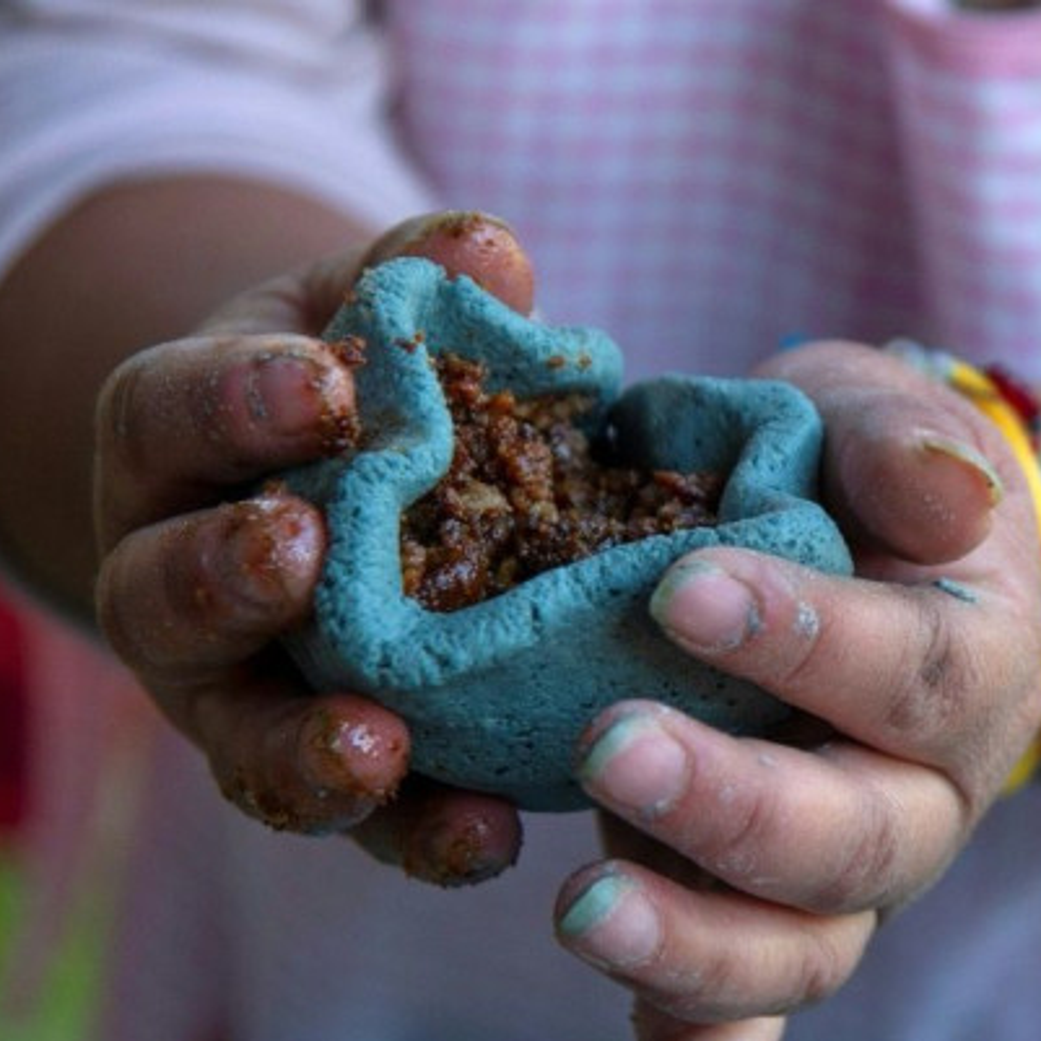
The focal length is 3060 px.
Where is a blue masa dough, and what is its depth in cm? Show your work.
Pixel: (567, 613)
Edge pixels: (286, 639), (816, 458)
Span in the image = √((816 - 286)² + (639 - 458)²) = 560 px
True span ≈ 7.0 cm
Depth = focal length · true span / span in the image = 3060 · 7.0 / 560 = 38.2 cm
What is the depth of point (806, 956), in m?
0.398
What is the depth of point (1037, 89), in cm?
51.9
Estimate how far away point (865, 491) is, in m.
0.393
